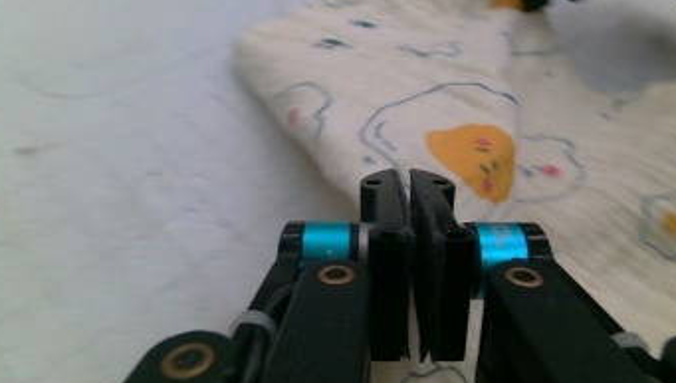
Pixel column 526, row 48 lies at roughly 10.0 in from the camera.
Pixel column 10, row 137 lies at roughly 7.1 in from the camera.
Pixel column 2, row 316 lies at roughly 5.5 in from the camera.
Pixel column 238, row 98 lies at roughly 8.2 in from the camera.
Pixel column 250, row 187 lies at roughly 7.0 in from the camera.
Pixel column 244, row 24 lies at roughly 9.7 in from the camera.
